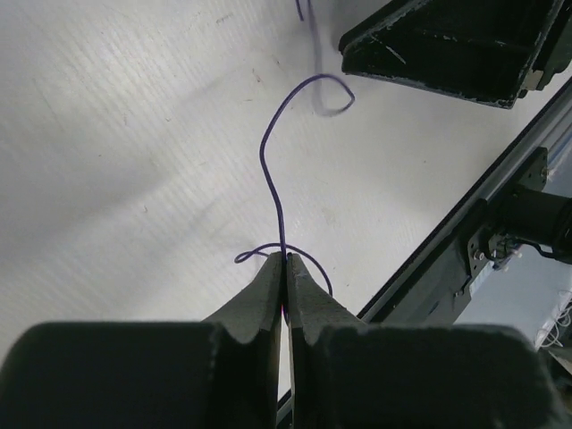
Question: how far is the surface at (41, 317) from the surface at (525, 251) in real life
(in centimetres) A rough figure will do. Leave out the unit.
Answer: 64

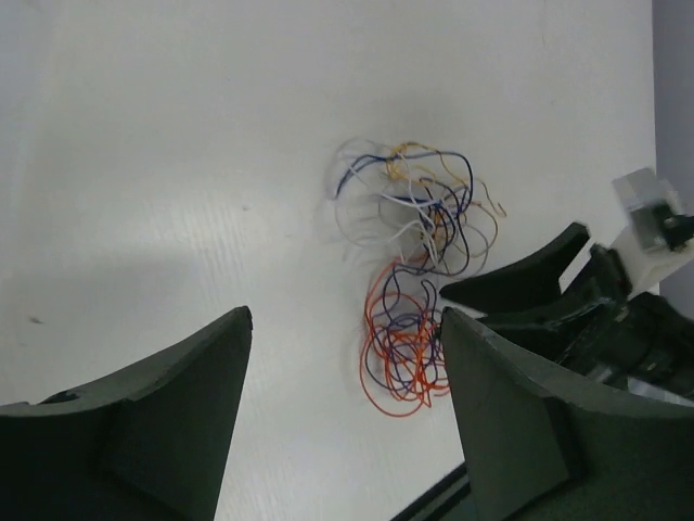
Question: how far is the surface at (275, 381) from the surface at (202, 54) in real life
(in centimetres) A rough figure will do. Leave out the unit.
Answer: 22

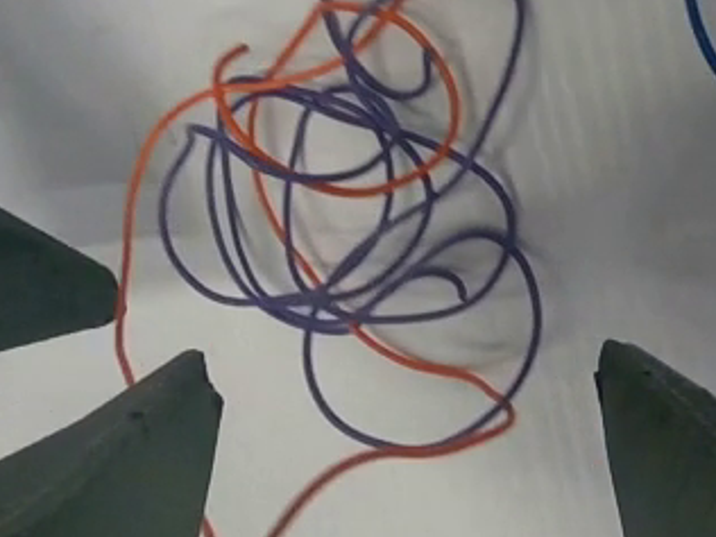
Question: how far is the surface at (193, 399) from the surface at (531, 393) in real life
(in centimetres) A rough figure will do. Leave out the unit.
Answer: 8

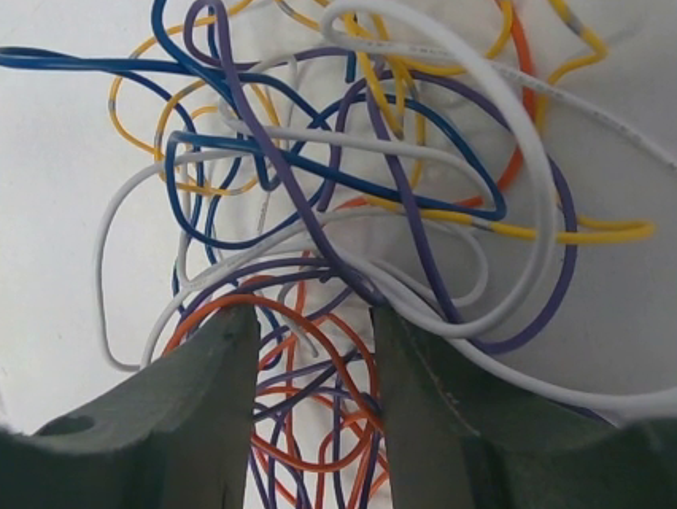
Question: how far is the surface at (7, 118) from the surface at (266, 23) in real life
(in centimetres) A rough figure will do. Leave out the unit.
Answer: 19

